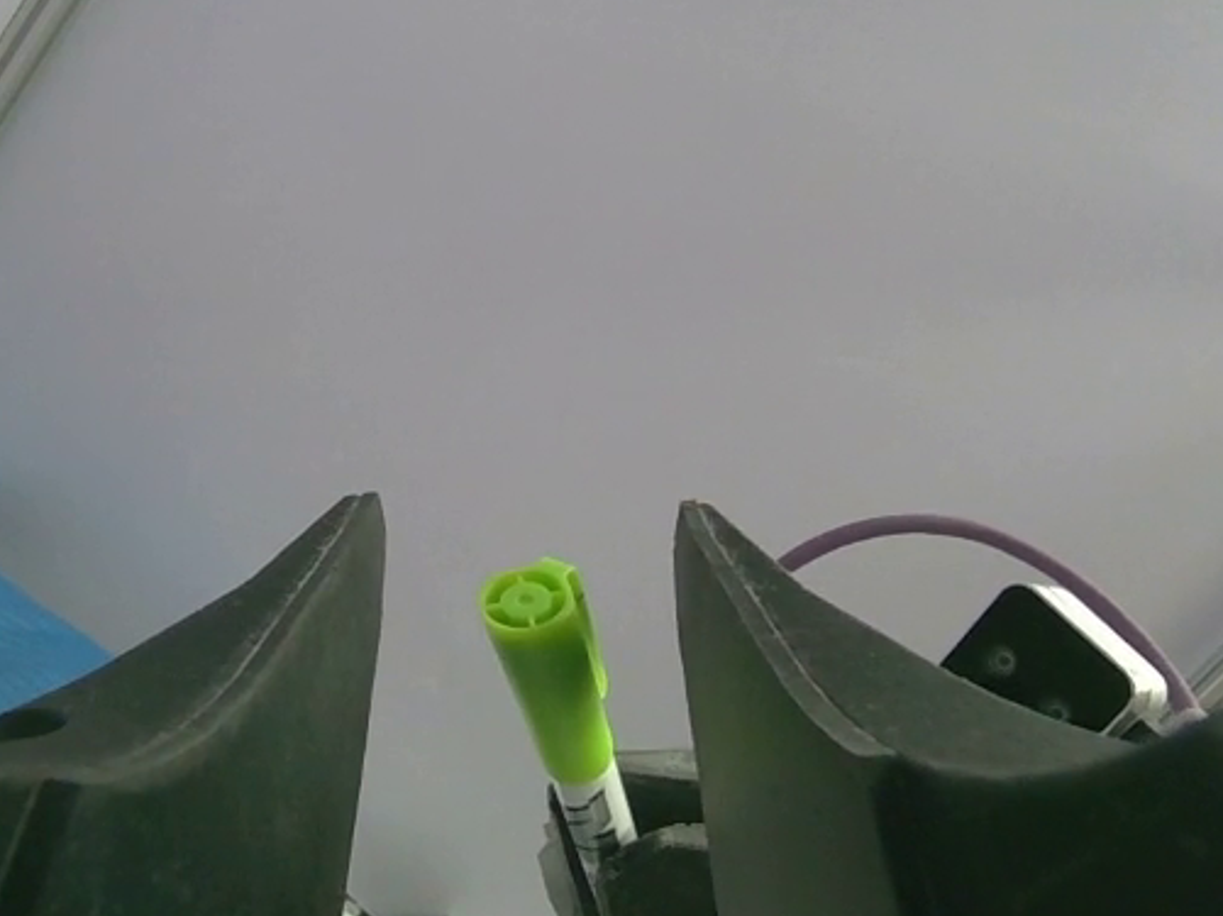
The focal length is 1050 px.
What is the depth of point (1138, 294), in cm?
71.9
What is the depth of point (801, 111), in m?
0.753
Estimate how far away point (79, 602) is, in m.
0.897
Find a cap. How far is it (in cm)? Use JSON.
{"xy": [548, 658], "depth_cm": 13.1}
